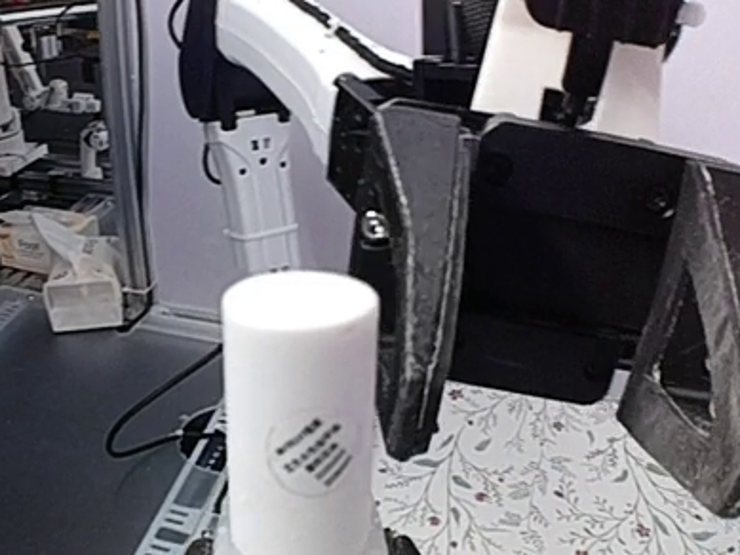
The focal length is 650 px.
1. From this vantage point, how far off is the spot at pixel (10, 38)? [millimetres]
1058
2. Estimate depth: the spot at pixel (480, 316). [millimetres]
158
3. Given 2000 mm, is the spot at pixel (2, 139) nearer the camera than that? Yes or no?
Yes
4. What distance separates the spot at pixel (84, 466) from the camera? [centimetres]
58.3
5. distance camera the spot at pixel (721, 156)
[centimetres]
63.1
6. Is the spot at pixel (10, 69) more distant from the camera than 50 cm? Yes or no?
Yes
